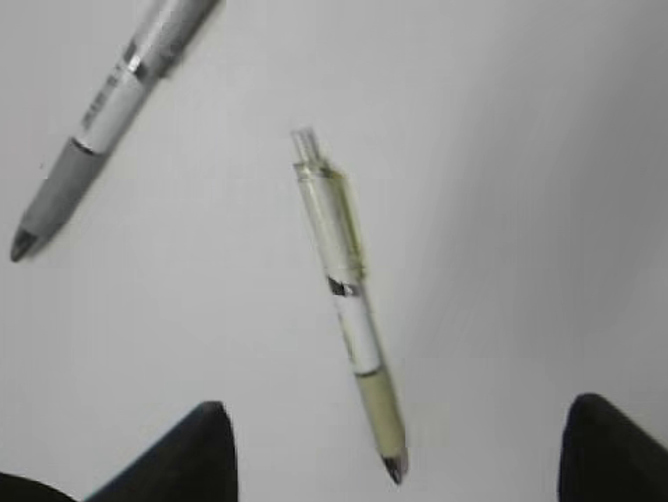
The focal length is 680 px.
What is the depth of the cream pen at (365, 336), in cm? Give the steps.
Real size ≈ 14.5 cm
Opposite edges: (306, 129), (405, 473)
Apparent size = sqrt((405 - 306)^2 + (473 - 129)^2) = 358 px
Depth = focal length * real size / apparent size = 680 * 14.5 / 358 = 27.5 cm
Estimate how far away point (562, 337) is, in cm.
27.2
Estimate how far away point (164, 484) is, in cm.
8.9
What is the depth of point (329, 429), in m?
0.286
